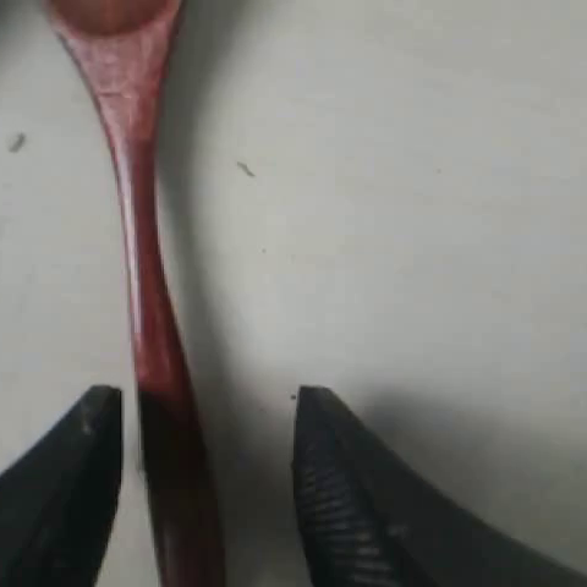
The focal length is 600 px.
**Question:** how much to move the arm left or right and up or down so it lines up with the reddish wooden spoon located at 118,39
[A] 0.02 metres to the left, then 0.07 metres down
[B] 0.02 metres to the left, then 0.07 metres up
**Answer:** [B] 0.02 metres to the left, then 0.07 metres up

